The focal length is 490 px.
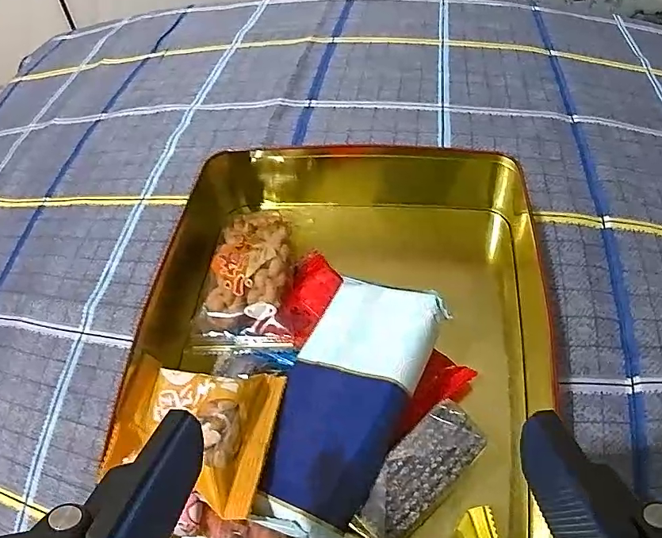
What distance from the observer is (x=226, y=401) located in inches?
6.97

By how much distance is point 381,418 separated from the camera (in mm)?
176

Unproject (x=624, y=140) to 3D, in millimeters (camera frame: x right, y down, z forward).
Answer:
(222, -100, 316)

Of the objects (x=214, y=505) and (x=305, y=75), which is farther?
(x=305, y=75)

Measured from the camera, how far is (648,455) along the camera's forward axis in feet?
0.61

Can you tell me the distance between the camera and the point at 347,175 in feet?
0.91

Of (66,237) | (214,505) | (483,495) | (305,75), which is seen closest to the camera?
(214,505)

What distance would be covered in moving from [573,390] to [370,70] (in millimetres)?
308

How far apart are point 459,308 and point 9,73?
1.52 m

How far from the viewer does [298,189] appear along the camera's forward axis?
292mm

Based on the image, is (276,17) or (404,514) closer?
(404,514)

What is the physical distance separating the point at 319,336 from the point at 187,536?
0.11 metres

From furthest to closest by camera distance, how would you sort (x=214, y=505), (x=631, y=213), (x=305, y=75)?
(x=305, y=75) → (x=631, y=213) → (x=214, y=505)

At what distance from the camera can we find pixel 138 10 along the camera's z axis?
99.3 cm

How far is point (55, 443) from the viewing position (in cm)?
23.0

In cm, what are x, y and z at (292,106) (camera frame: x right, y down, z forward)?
(-3.2, -13.0, 37.6)

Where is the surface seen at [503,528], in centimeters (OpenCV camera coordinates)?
(7.4, 11.2, 18.2)

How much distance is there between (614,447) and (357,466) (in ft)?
0.42

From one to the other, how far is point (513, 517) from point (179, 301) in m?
0.19

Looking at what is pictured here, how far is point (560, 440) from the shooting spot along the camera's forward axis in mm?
91

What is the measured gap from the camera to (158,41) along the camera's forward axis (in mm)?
496

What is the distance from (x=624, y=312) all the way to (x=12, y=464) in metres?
0.36

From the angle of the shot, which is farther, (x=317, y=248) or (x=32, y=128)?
(x=32, y=128)
